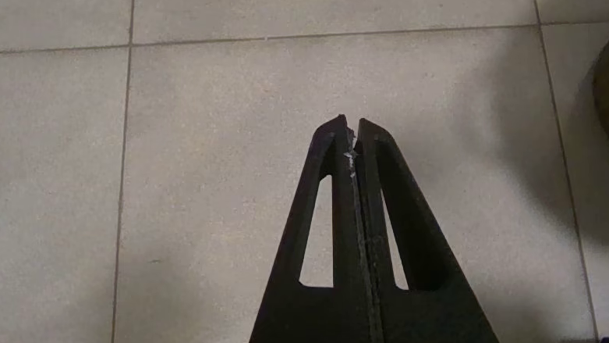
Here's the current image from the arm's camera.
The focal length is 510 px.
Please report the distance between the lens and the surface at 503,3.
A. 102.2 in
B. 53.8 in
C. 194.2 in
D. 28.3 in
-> D
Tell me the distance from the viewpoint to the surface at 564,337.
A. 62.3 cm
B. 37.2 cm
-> A
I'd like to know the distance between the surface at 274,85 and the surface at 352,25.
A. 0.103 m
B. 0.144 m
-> B
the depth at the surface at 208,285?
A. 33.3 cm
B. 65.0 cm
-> B
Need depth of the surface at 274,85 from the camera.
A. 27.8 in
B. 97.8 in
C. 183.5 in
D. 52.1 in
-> A
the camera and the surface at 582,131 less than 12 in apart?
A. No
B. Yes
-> A
